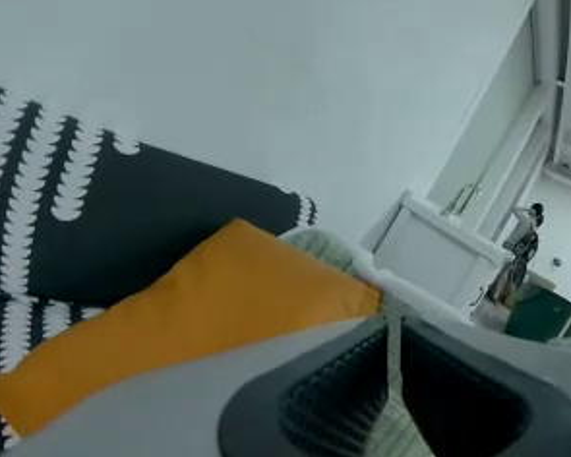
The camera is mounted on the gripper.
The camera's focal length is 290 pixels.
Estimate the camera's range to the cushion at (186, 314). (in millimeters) Approx. 369 mm.
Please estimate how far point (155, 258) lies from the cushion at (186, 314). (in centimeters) Approx. 25.4 cm.
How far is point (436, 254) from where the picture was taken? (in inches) Approx. 43.7 in.
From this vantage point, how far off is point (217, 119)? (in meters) Approx. 0.612 m.
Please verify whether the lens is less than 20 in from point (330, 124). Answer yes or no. No.
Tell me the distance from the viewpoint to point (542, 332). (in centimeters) Approx. 157.5 cm.
